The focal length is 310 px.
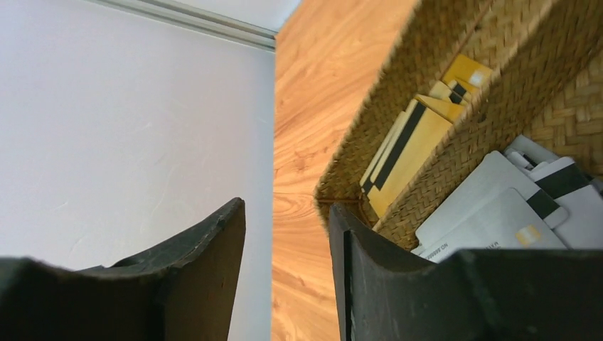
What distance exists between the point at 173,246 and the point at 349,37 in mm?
357

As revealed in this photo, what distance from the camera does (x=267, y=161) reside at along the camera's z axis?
0.607 meters

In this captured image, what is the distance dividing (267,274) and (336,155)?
14.76 inches

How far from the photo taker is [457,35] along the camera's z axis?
23.0cm

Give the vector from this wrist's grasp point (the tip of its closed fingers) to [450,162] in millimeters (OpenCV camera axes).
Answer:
(102, -22, 42)

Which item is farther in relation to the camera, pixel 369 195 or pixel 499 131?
pixel 369 195

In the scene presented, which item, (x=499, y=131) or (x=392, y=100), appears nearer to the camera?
(x=499, y=131)

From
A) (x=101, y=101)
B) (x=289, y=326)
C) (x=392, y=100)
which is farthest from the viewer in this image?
(x=101, y=101)

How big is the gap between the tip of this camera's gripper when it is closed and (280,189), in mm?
375

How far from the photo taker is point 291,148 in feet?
1.618

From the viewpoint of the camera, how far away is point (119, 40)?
1.707 ft

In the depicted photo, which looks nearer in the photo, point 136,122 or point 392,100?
point 392,100

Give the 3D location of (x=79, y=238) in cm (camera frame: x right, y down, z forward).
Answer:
(-33.1, 10.5, 45.7)

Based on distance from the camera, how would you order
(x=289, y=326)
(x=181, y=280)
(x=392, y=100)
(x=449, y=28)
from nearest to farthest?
1. (x=181, y=280)
2. (x=449, y=28)
3. (x=392, y=100)
4. (x=289, y=326)

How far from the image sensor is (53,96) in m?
0.468

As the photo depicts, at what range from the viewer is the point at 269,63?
0.642m

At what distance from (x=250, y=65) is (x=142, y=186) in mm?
314

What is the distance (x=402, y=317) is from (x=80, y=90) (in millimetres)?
588

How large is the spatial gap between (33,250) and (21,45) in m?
0.308

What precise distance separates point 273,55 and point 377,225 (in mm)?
528

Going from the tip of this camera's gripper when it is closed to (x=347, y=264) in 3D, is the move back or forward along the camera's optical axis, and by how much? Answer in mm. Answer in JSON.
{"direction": "back", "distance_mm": 62}

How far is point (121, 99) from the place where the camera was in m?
0.510

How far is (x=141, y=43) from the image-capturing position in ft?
1.759

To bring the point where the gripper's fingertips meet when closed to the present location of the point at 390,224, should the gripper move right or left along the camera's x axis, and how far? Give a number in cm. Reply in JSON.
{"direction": "right", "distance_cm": 7.3}

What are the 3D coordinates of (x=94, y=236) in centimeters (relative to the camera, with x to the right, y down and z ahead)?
(-31.3, 10.5, 46.5)

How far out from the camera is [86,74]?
49.1 centimetres

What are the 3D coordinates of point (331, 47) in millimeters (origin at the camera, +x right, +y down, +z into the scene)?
(45, -163, 411)
